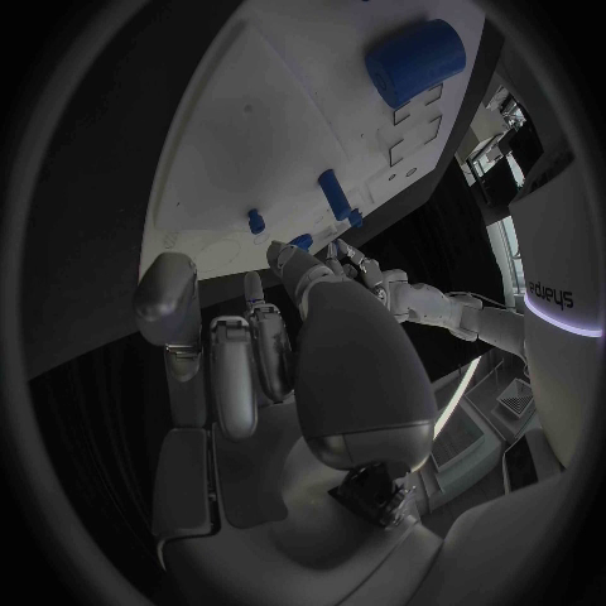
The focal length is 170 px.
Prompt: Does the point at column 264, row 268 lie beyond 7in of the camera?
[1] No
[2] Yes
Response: [2] Yes

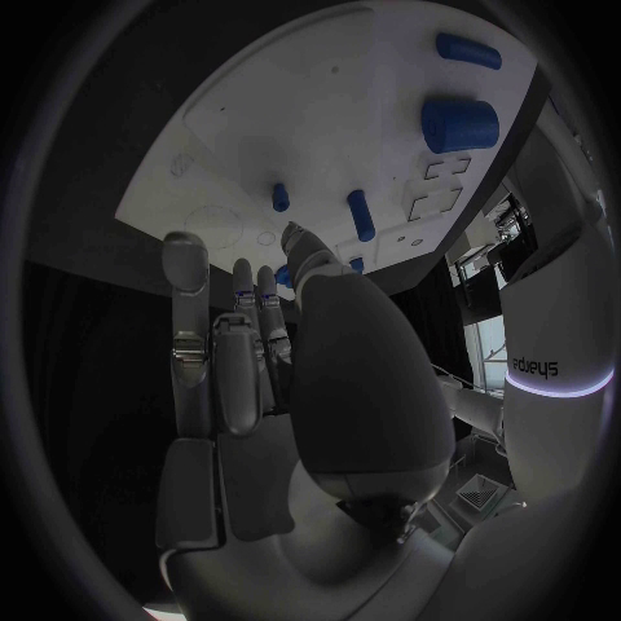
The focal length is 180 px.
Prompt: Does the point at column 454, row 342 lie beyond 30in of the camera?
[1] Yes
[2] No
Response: [1] Yes

